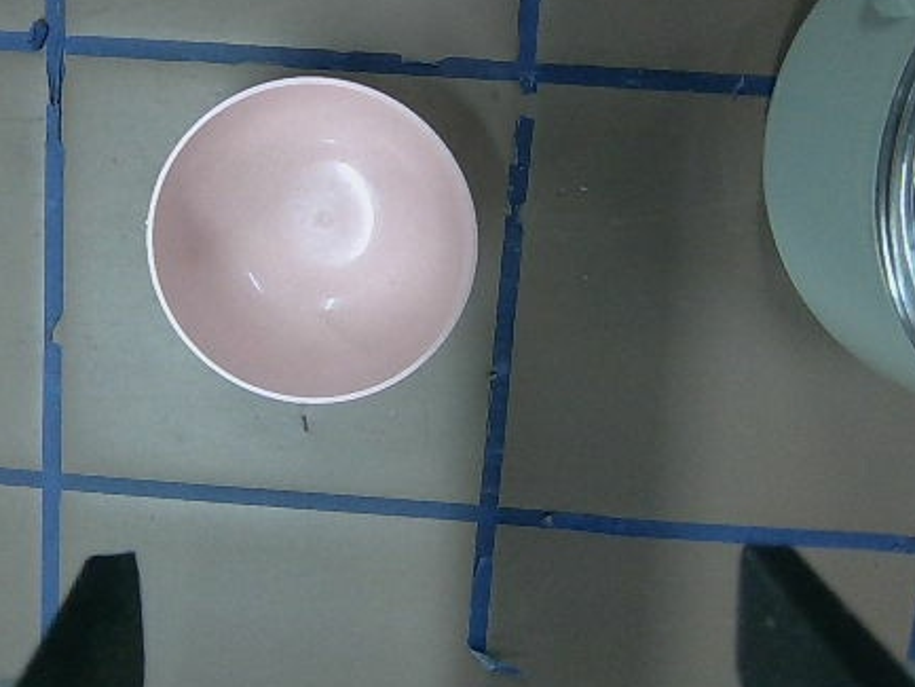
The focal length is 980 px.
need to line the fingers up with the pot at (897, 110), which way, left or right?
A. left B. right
B
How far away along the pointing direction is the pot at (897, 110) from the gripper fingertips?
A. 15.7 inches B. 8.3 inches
B
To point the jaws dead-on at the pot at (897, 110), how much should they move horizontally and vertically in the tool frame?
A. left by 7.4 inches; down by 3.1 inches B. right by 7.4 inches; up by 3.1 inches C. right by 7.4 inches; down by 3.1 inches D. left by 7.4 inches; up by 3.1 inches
B
